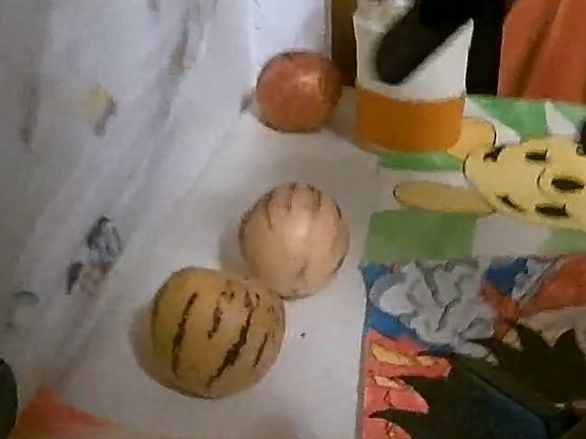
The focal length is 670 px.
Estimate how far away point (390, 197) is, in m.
0.41
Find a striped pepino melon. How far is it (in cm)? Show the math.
Location: (216, 328)
Endpoints: (151, 324), (280, 344)
Apparent span = sqrt((280 - 151)**2 + (344 - 324)**2) = 131 px
True span ~ 4.9 cm
Distance = focal length * true span / apparent span = 670 * 4.9 / 131 = 25.1 cm
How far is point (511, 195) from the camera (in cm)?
40.0
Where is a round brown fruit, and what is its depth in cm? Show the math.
Location: (296, 91)
Endpoints: (254, 91), (341, 91)
Apparent span = 341 - 254 = 87 px
True span ~ 6.4 cm
Distance = focal length * true span / apparent span = 670 * 6.4 / 87 = 49.3 cm
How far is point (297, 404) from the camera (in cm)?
25.5
